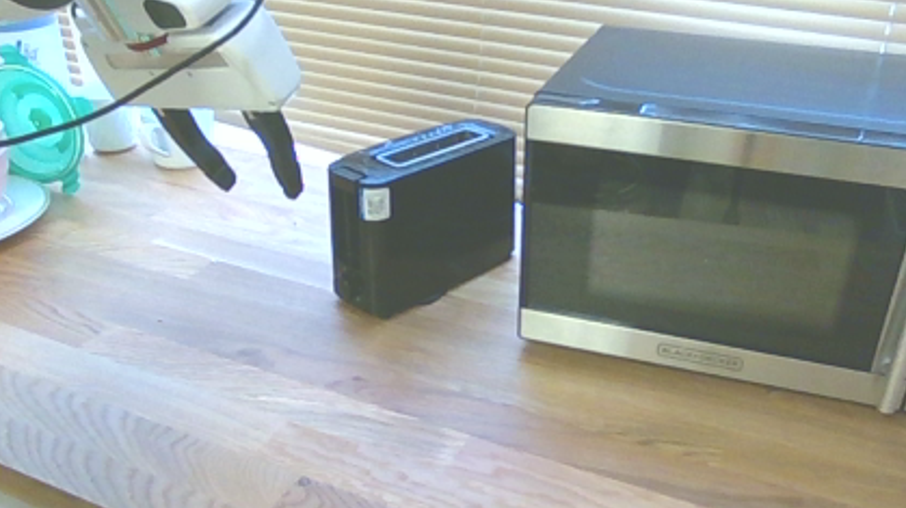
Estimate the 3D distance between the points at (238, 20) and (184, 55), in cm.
6.9
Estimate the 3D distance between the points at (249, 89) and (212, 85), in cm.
3.8
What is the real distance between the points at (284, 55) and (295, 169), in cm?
11.6
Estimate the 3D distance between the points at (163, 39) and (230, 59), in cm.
5.7
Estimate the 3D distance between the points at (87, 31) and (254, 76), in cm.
16.8
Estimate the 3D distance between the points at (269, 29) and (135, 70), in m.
0.142
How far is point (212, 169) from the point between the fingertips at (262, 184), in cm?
4.7
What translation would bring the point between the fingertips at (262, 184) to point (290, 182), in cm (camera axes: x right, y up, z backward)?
3.4, -0.3, 4.0
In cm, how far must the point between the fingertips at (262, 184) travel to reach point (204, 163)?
5.4
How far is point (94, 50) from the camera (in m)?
0.687
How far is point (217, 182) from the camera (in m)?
0.765
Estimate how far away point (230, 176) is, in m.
0.773
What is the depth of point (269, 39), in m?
0.613
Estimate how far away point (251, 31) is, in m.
0.602
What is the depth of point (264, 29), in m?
0.611
